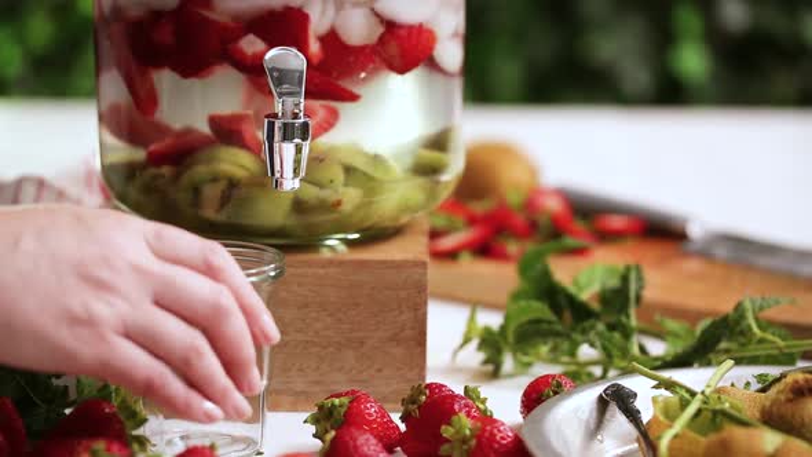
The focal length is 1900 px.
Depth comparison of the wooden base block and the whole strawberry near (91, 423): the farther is the wooden base block.
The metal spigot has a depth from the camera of 38in.
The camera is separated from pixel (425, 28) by 41in.
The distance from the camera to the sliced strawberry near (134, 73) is 41in.
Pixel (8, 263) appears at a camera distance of 33in.
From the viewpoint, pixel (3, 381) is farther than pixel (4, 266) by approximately 6in.
